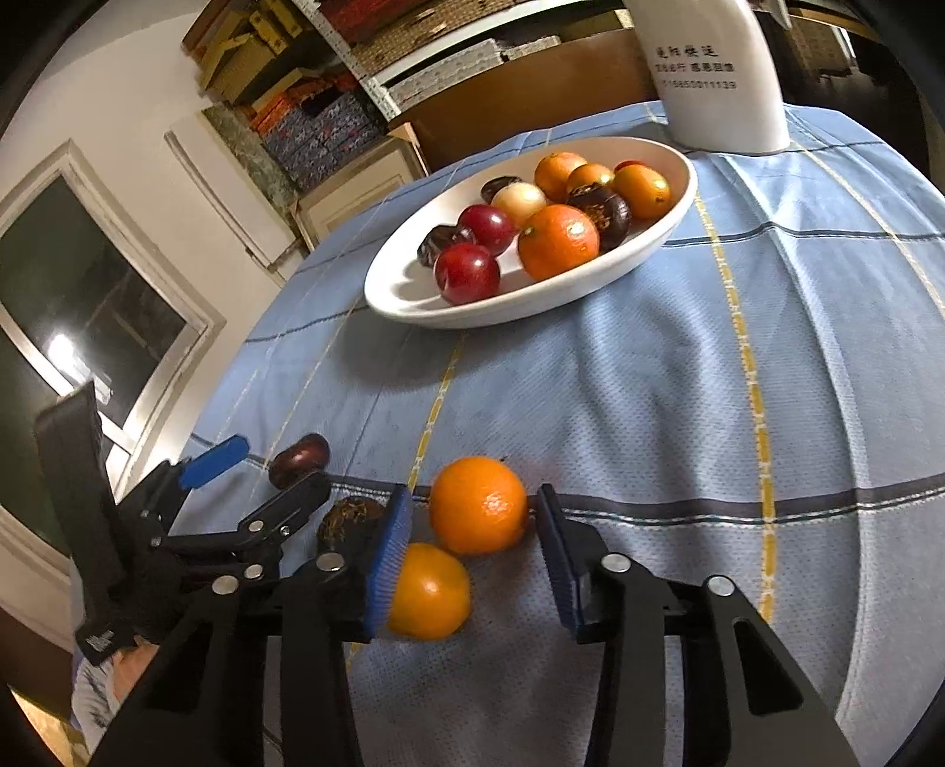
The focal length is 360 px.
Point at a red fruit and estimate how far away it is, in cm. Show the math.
Pixel: (467, 270)
Edges: (436, 280), (498, 265)
Size in pixels = sqrt((498 - 436)**2 + (280 - 265)**2) = 64 px
Physical size ~ 3.7 cm
Distance from the camera = focal length * physical size / size in pixels = 360 * 3.7 / 64 = 20.8 cm
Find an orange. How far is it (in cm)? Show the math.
Pixel: (477, 496)
Edges: (474, 457), (482, 554)
Size in pixels = sqrt((482 - 474)**2 + (554 - 457)**2) = 97 px
Physical size ~ 3.4 cm
Distance from the camera = focal length * physical size / size in pixels = 360 * 3.4 / 97 = 12.6 cm
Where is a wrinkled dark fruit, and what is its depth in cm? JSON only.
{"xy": [310, 454], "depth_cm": 19.1}
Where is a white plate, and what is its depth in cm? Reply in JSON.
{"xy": [401, 291], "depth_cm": 26.8}
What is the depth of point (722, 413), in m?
0.118
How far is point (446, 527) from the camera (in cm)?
12.0
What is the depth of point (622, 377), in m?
0.152
